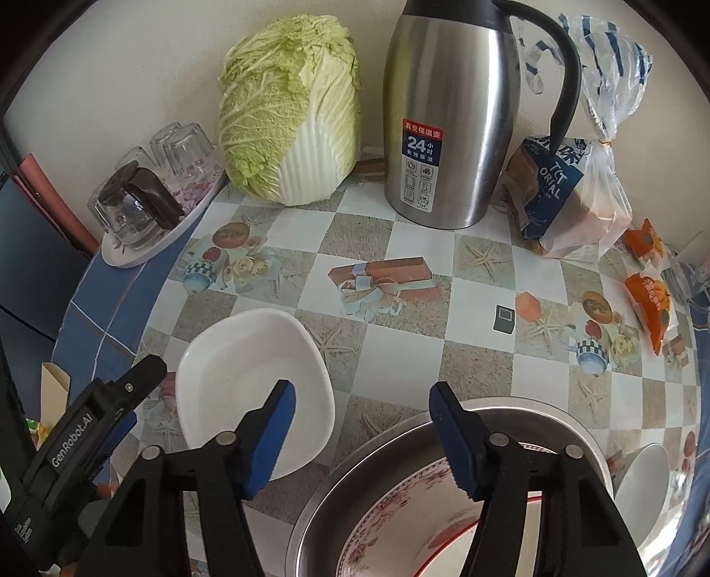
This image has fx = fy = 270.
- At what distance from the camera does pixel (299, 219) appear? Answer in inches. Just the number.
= 11.3
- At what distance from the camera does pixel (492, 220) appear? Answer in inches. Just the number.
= 10.7
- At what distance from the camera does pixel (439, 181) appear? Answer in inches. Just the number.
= 8.5
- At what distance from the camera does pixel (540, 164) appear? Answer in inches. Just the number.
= 7.5
